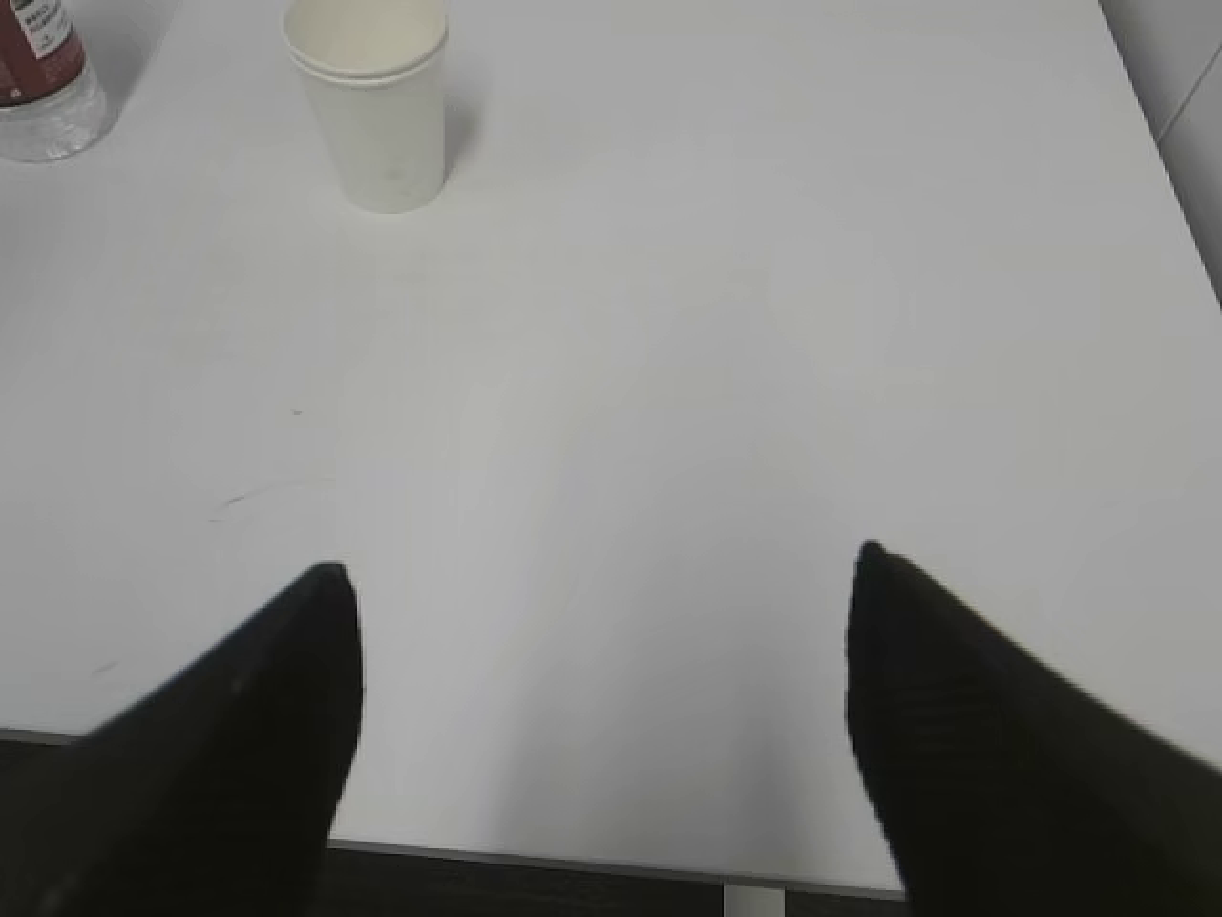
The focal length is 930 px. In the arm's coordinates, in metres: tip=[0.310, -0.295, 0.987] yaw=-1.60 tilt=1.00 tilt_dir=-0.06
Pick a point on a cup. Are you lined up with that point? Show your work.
Cup: at (384, 142)
Going straight down, the gripper lands at: (559, 869)
Gap right in the image ≈ -0.085 m
Gap up in the image ≈ 0.298 m
Image right, in the arm's axes = (cos(yaw), sin(yaw)) = (cos(-1.60), sin(-1.60)) = (-0.029, -1.000)
Image up, in the arm's axes = (-sin(yaw), cos(yaw)) = (1.000, -0.029)
Move = gap right · image right + gap up · image up = -0.085 · (-0.029, -1.000) + 0.298 · (1.000, -0.029) = (0.300, 0.076) m
Target = tip + move = (0.310, -0.295) + (0.300, 0.076) = (0.610, -0.219) m
Length of the move = √(0.300² + 0.076²) = 0.309 m
Lined up (within 0.02 m)? 0.309 ≥ 0.02, so no
